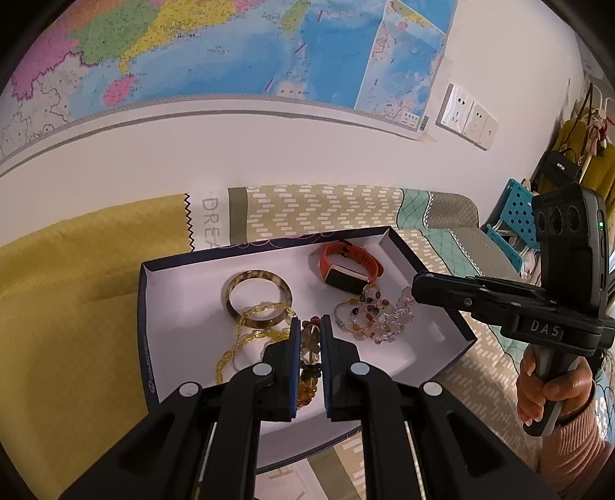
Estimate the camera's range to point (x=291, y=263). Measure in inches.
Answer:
9.9 inches
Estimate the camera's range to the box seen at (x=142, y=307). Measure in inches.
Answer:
6.1 inches
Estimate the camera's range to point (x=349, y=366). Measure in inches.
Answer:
3.1 inches
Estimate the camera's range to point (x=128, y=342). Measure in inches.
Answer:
6.1 inches
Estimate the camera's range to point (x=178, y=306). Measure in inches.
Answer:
7.4 inches
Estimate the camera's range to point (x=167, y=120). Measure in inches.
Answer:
6.9 inches
